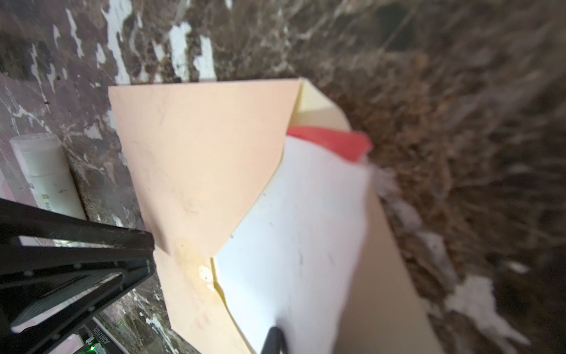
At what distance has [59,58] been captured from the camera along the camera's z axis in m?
0.140

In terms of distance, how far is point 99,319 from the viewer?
1.073ft

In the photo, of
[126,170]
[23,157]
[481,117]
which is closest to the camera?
[481,117]

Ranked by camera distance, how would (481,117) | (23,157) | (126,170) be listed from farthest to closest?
(23,157) → (126,170) → (481,117)

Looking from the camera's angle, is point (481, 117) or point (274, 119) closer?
point (481, 117)

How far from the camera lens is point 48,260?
0.313 ft

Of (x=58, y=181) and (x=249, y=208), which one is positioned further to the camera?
(x=58, y=181)

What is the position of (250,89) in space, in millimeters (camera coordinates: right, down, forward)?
(-10, -25, 72)

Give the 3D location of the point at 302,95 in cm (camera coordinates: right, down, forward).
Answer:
(0.5, -2.1, 6.4)

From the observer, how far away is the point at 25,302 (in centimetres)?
11.7

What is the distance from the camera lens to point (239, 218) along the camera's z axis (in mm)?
90

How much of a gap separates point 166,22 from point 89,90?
81 mm

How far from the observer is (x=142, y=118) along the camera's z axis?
0.357ft

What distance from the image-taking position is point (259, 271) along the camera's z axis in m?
0.092

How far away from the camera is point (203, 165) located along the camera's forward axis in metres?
0.093

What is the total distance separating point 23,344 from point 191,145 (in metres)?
0.113

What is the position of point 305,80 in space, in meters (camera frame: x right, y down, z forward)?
(0.006, -0.024, 0.062)

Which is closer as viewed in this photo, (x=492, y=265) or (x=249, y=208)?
(x=492, y=265)

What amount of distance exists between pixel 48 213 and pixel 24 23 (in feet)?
0.396

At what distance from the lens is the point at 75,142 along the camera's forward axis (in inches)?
6.57

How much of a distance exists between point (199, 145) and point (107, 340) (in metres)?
0.396

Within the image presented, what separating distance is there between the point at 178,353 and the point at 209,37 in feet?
0.724

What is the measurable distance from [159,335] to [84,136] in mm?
165
